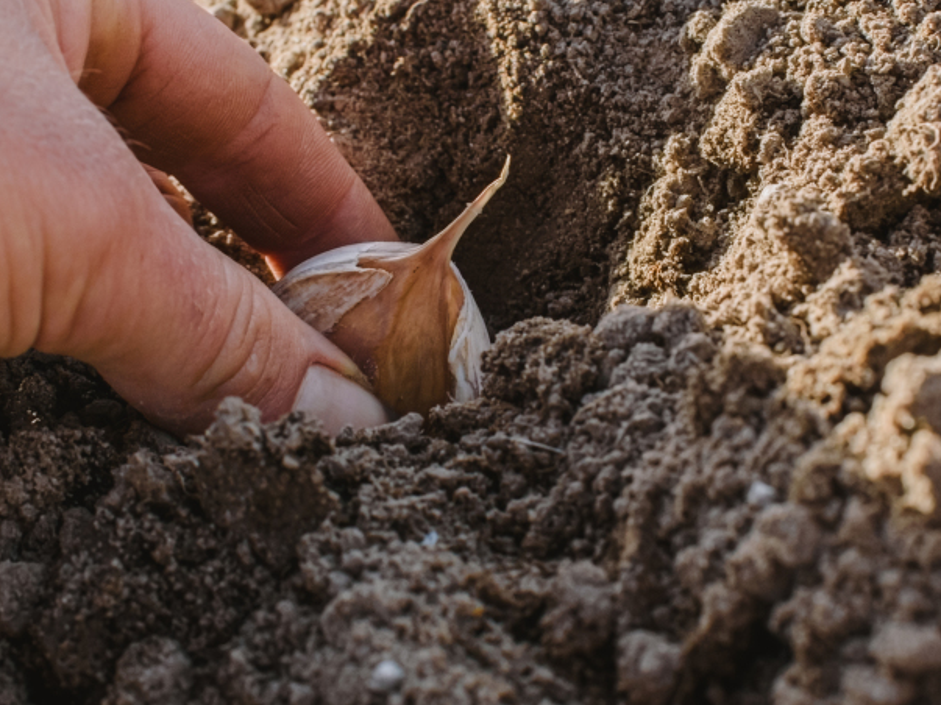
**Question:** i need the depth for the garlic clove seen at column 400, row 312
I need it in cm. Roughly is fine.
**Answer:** The garlic clove seen at column 400, row 312 sits about 20cm away.

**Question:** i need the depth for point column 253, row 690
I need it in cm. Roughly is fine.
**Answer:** Point column 253, row 690 sits about 15cm away.

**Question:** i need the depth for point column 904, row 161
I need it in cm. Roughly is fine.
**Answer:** Point column 904, row 161 sits about 18cm away.

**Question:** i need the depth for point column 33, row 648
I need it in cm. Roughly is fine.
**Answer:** Point column 33, row 648 sits about 16cm away.

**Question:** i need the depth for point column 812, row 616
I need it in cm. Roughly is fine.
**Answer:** Point column 812, row 616 sits about 14cm away.

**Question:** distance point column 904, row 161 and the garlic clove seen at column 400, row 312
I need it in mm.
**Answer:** Roughly 63mm.

